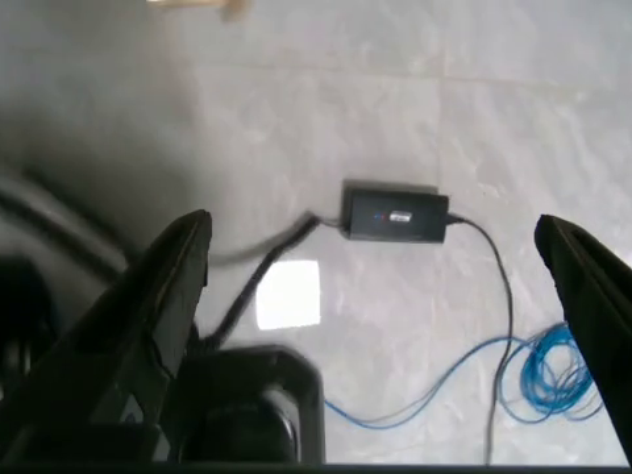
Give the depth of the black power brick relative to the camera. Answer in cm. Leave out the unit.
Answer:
81.2
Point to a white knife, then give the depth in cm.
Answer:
No white knife in this image.
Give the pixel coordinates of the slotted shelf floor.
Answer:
Not found.
